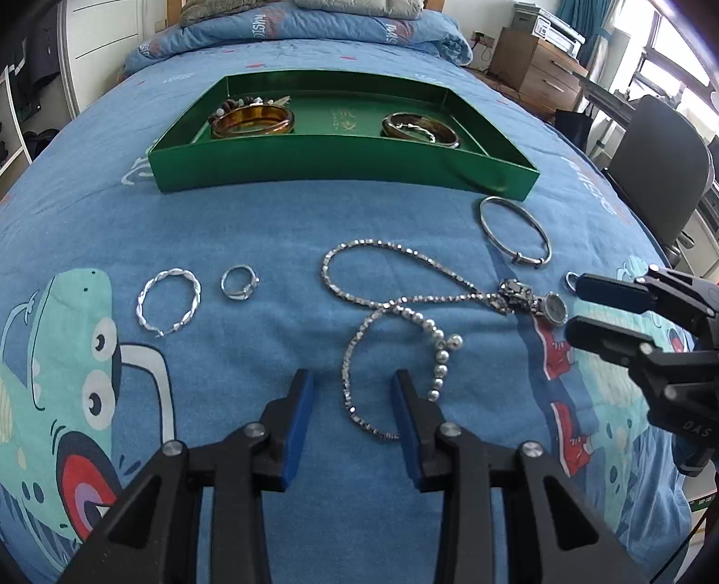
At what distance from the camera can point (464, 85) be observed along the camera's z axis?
0.54 metres

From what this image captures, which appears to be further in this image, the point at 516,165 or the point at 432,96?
the point at 432,96

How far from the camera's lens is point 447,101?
30.7 centimetres

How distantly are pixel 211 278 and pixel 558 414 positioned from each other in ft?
0.67

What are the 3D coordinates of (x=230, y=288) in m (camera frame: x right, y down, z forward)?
(-0.065, -0.002, 0.131)

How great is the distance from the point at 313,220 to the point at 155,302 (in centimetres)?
10.1

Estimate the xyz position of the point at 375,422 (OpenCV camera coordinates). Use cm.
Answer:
(0.7, 5.5, 10.9)

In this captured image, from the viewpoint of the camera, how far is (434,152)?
170 mm

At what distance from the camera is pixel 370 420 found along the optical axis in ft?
0.36

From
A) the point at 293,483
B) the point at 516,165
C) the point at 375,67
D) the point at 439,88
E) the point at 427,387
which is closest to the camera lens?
the point at 293,483

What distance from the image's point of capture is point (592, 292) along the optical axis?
0.13m

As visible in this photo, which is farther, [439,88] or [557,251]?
[439,88]

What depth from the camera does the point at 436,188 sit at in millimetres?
194

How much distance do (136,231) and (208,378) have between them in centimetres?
11.8

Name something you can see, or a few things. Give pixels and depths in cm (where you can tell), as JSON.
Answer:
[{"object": "pearl strand", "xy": [442, 355]}, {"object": "wooden dresser", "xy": [535, 72]}, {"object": "silver bangle", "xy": [513, 230]}, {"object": "twisted bracelet", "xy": [170, 301]}, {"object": "watch", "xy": [551, 308], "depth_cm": 14.9}, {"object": "chair", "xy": [654, 163]}]

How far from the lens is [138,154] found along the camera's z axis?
18.7 cm

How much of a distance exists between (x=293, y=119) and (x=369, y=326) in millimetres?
193

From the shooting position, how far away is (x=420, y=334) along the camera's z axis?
0.428ft
